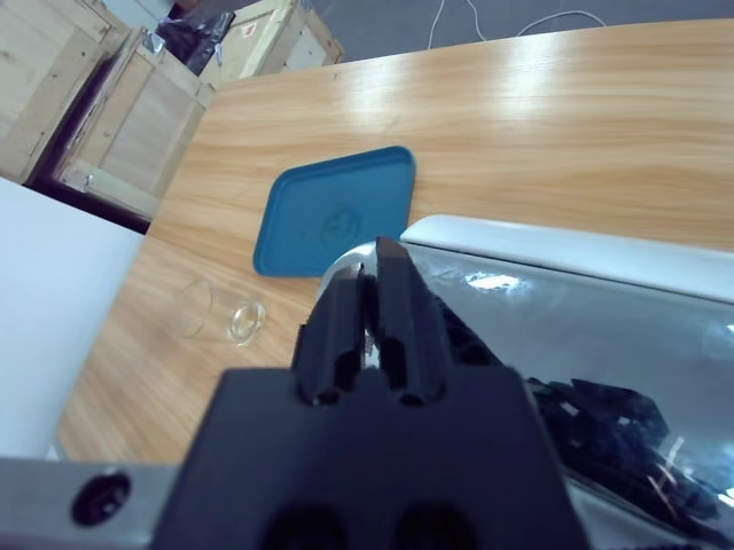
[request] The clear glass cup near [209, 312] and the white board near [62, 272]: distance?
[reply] roughly 386 mm
